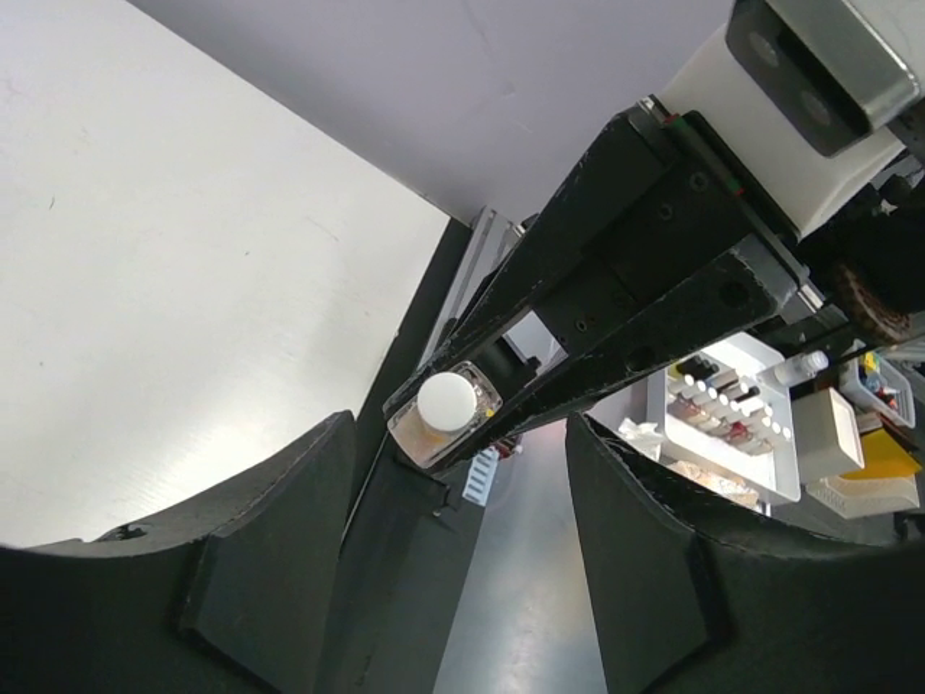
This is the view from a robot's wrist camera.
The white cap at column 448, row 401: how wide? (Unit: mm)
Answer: 16
